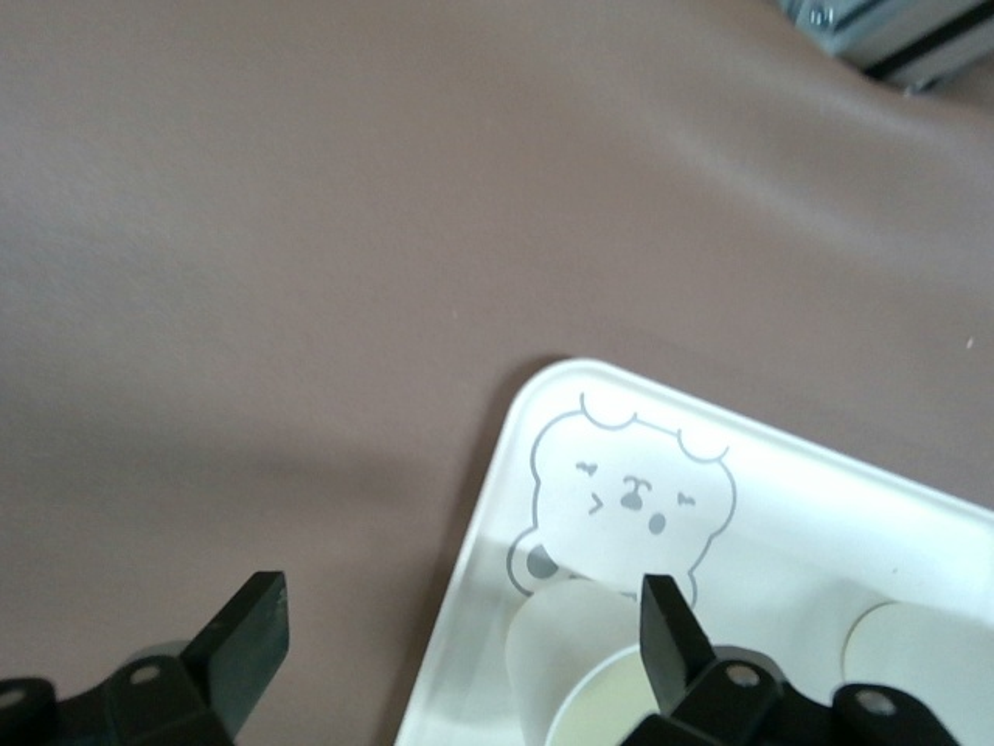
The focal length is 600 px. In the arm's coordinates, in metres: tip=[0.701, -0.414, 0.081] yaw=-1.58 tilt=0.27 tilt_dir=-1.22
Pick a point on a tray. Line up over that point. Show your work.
Tray: at (485, 519)
Going straight down, the gripper lands at: (425, 534)
Gap right in the picture: about 0.024 m
Gap up in the picture: about 0.005 m
Picture right, in the arm's axes = (cos(yaw), sin(yaw)) = (cos(-1.58), sin(-1.58)) = (-0.009, -1.000)
Picture up, in the arm's axes = (-sin(yaw), cos(yaw)) = (1.000, -0.009)
Move = gap right * picture right + gap up * picture up = 0.024 * (-0.009, -1.000) + 0.005 * (1.000, -0.009) = (0.005, -0.024) m
New position = tip + move = (0.701, -0.414) + (0.005, -0.024) = (0.706, -0.438) m
Length of the move = sqrt(0.005^2 + (-0.024)^2) = 0.025 m
Lined up before the move (within 0.02 m)? 0.025 >= 0.02, so no
